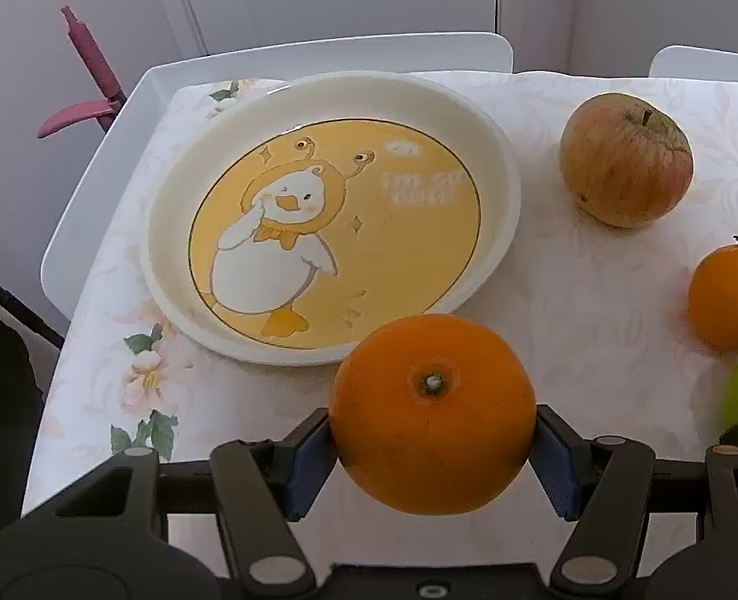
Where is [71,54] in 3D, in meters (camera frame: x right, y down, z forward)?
(-0.587, -0.461, 0.824)

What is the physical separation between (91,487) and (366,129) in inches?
11.05

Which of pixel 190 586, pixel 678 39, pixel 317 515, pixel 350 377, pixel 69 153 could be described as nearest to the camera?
pixel 190 586

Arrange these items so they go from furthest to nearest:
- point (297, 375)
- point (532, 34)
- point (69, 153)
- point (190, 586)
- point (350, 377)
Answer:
point (532, 34)
point (69, 153)
point (297, 375)
point (350, 377)
point (190, 586)

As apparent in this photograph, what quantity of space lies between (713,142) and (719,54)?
0.252ft

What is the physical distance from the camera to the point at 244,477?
0.090 metres

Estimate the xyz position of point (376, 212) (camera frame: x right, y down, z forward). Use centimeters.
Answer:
(0.4, -4.8, 28.6)

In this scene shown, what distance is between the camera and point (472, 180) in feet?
0.935

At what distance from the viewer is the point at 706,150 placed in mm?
290

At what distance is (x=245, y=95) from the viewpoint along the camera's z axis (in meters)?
0.359

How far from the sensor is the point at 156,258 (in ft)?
0.851

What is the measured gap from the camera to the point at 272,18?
1179 mm

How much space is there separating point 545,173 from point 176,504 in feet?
0.877

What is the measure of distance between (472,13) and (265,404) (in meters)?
1.197

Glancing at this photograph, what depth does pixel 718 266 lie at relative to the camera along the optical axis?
0.198m

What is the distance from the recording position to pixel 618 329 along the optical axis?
233 mm

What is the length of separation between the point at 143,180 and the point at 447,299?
0.226 m

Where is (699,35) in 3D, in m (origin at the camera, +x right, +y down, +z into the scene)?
(0.409, -0.342, 0.514)

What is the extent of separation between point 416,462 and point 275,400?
130mm

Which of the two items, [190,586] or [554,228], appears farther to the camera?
[554,228]

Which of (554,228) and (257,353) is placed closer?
(257,353)

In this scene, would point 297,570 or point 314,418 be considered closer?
point 297,570

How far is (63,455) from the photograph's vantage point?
0.230m
